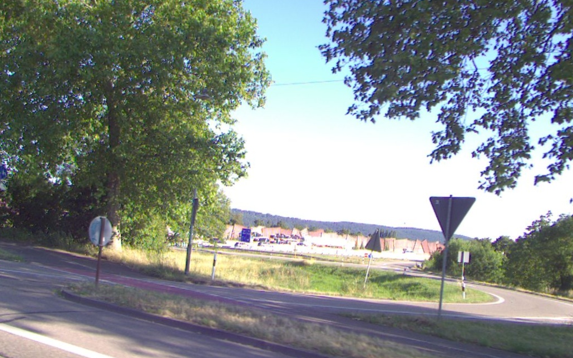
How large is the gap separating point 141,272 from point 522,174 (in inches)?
574

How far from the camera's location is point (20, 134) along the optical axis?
21.6m

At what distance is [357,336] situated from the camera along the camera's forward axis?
997cm

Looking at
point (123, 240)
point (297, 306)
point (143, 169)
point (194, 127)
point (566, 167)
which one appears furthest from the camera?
point (123, 240)

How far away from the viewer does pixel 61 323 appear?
7797 mm

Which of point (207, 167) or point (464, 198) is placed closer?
point (464, 198)

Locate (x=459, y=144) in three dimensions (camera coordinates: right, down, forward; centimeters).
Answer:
(417, -78, 1364)

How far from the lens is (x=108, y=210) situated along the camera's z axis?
24915 millimetres

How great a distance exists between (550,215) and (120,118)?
6191 centimetres

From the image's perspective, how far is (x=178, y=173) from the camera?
79.9ft

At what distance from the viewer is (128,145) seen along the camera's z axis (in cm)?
2551

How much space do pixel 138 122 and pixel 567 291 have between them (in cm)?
4822

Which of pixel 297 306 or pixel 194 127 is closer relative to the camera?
pixel 297 306

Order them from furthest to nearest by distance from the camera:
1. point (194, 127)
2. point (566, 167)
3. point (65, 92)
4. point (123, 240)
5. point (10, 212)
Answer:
point (10, 212) → point (123, 240) → point (194, 127) → point (65, 92) → point (566, 167)

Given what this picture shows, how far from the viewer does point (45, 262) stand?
20.7m

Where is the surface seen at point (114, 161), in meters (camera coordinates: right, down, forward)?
(-7.44, -0.72, 23.68)

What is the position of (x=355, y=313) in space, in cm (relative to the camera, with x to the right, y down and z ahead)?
(187, 355, 1479)

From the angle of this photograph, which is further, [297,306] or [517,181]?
[297,306]

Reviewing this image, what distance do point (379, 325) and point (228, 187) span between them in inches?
470

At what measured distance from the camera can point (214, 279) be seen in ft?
68.9

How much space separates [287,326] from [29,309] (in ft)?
14.1

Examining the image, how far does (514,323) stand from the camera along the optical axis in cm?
1796

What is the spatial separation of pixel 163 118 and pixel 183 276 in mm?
7971
